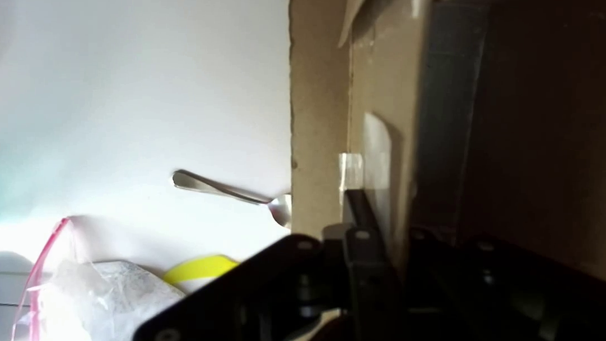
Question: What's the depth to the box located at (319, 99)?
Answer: 0.195m

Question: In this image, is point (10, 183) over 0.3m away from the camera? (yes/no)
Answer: yes

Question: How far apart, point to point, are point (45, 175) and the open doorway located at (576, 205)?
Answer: I don't see an open doorway.

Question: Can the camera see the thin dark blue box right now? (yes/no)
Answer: no

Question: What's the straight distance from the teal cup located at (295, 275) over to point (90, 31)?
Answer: I can't spot any teal cup.

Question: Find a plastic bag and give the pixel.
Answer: (79, 313)

